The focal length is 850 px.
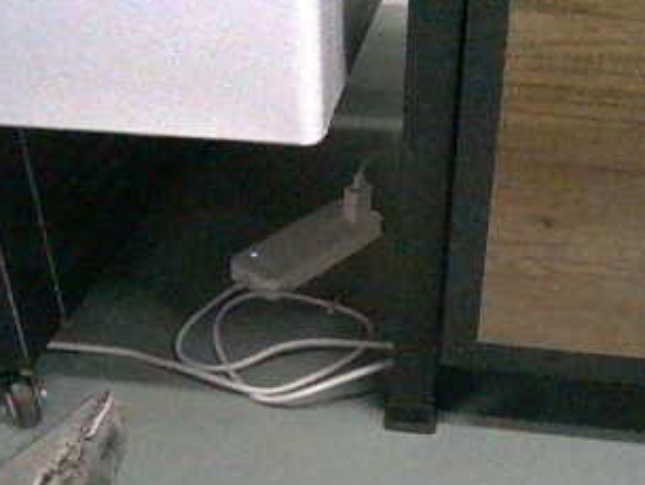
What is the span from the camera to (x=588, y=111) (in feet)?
2.04

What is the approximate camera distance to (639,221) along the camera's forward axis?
66.2cm

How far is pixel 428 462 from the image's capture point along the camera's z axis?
31.10 inches

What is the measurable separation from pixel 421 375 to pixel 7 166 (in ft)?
1.41

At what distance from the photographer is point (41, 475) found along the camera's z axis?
8.2 cm

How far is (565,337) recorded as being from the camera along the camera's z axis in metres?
0.74

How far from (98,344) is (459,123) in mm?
492

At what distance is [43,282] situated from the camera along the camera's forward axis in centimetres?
85.5

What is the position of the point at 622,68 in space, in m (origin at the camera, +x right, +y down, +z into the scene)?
(0.220, -0.127, 0.602)

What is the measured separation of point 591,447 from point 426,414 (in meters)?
0.16

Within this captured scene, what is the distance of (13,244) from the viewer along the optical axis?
0.81 metres

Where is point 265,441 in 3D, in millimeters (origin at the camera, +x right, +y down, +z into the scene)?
(-55, 194, 826)

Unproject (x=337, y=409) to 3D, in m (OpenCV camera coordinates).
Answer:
(0.016, 0.168, 0.851)

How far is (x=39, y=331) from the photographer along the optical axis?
2.810 ft

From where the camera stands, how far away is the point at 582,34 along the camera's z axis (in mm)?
595

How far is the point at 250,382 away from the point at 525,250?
0.34 m
